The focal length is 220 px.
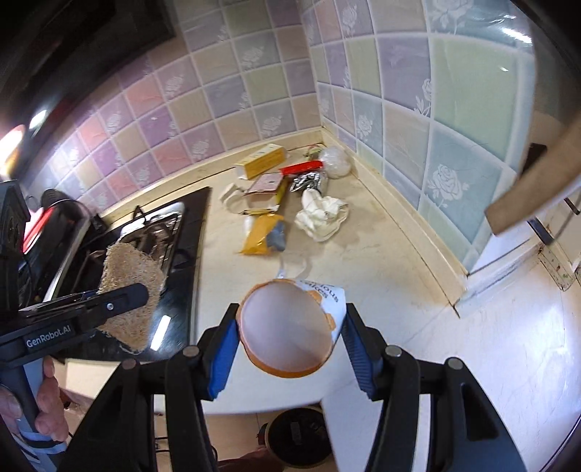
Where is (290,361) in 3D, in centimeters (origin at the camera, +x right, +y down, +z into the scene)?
(-0.1, 4.9, 8.9)

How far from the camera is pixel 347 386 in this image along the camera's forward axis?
0.614 feet

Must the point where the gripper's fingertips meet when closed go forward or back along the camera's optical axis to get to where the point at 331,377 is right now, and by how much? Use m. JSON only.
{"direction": "forward", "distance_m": 0.068}

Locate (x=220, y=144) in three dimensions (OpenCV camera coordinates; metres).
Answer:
(-0.182, -0.269, 0.506)

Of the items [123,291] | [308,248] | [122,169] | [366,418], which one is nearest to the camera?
[123,291]

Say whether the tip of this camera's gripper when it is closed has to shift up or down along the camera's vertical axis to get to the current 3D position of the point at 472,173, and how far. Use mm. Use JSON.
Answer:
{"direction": "up", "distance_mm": 104}

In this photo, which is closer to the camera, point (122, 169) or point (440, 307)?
point (440, 307)

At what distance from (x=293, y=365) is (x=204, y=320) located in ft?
0.727

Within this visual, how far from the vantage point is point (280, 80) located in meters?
0.413

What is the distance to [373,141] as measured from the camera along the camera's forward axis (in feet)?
1.016

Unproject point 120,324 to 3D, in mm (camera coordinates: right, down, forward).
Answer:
(-130, 57, 124)

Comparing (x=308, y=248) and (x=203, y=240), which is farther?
(x=203, y=240)

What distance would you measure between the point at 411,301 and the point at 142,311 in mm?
273

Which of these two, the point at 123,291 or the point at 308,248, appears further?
the point at 308,248

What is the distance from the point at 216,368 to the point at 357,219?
30.7cm

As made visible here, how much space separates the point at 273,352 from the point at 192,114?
1.815 ft

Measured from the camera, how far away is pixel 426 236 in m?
0.241

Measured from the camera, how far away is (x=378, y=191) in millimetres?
337

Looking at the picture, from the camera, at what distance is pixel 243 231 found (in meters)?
0.369

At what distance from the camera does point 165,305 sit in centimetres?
29.3

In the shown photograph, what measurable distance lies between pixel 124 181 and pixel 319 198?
1.873 feet

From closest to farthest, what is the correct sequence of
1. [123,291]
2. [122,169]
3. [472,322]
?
[123,291] < [472,322] < [122,169]

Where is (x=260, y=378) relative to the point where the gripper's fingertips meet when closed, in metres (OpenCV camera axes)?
(-0.035, 0.104, 0.081)

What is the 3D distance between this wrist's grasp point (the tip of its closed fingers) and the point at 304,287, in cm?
4.0

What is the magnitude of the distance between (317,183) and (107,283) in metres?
0.324

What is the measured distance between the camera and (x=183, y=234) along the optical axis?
39.7 centimetres

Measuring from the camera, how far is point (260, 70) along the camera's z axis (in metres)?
0.386
